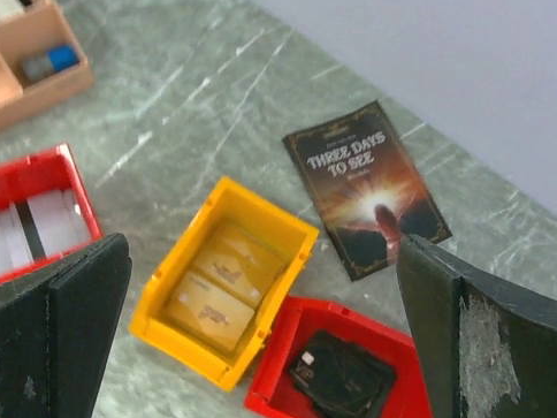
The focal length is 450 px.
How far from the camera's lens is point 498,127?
580 mm

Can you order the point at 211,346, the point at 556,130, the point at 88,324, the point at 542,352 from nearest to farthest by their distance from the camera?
1. the point at 542,352
2. the point at 88,324
3. the point at 211,346
4. the point at 556,130

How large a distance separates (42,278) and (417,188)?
537 millimetres

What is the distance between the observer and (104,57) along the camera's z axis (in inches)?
23.56

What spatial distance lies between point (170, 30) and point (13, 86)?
223mm

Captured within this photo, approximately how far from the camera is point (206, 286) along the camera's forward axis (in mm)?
500

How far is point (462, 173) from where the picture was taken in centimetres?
63.2

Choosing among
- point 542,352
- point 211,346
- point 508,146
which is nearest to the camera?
point 542,352

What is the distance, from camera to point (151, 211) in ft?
1.76

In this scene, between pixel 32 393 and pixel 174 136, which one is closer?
pixel 32 393

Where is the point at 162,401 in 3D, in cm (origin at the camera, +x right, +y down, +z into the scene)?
(-11.7, 19.5, 46.7)

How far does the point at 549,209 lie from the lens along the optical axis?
632 millimetres

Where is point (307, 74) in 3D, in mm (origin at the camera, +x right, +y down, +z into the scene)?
(42, -195, 647)

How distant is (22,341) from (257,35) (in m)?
0.64

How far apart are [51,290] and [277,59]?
0.60 m

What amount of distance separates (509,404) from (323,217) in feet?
1.59

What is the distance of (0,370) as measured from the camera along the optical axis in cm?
8.2

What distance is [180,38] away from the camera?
0.63 m

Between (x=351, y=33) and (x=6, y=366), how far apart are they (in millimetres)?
614

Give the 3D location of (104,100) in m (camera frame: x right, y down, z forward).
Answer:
(-0.225, -0.140, 0.576)

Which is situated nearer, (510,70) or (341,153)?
(510,70)

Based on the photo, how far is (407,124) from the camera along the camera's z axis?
64.5 cm

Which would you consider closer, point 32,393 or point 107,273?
point 32,393
